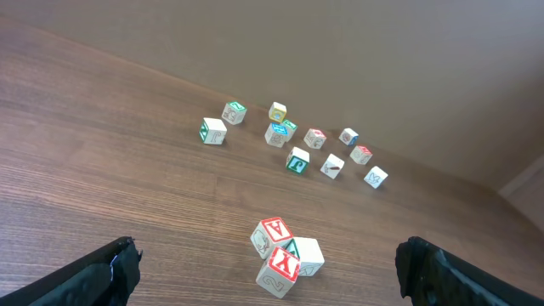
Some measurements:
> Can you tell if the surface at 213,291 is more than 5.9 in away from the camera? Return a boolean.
True
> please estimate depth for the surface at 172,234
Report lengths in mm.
272 mm
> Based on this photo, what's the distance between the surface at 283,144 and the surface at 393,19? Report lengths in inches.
13.2 in
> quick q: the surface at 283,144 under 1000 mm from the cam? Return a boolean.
True
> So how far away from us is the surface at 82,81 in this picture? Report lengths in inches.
16.2 in
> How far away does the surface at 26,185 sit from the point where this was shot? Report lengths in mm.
249 mm
